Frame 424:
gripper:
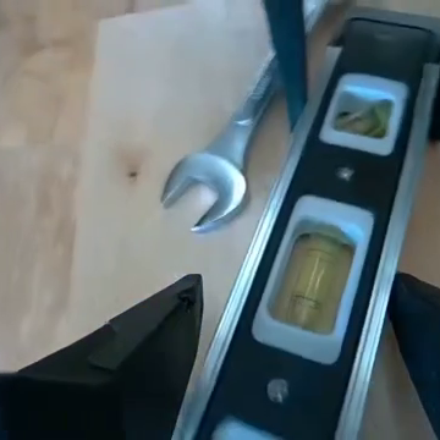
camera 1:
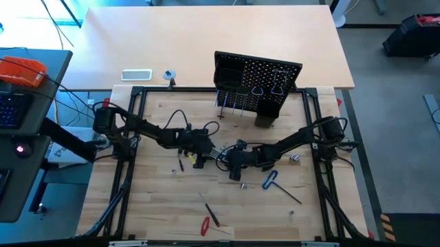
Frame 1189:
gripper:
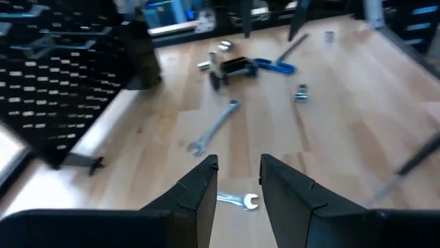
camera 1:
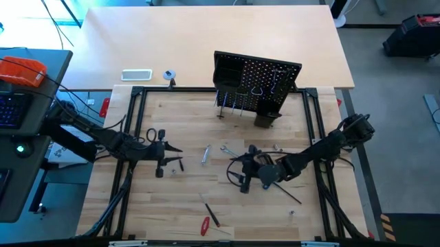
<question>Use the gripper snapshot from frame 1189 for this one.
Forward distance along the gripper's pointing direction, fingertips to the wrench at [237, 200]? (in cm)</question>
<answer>Measured along the approach axis, the fingertips are short of the wrench at [237, 200] by 13.4cm.</answer>
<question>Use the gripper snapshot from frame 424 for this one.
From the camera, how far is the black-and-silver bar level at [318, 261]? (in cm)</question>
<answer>In camera coordinates, the black-and-silver bar level at [318, 261] has a depth of 11.5cm.</answer>
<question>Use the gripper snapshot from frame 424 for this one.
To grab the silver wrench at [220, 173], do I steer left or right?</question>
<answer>With respect to the fingers, the silver wrench at [220, 173] is located on the left.</answer>
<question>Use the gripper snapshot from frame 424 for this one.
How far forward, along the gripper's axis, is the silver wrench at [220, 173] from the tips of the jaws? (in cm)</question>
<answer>The remaining forward travel before the fingers are even with the silver wrench at [220, 173] is 4.2cm.</answer>
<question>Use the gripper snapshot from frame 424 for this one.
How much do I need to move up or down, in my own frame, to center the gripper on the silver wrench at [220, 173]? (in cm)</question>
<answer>In the end effector frame, the vertical misalignment between the approach axis and the silver wrench at [220, 173] is 2.4cm up.</answer>
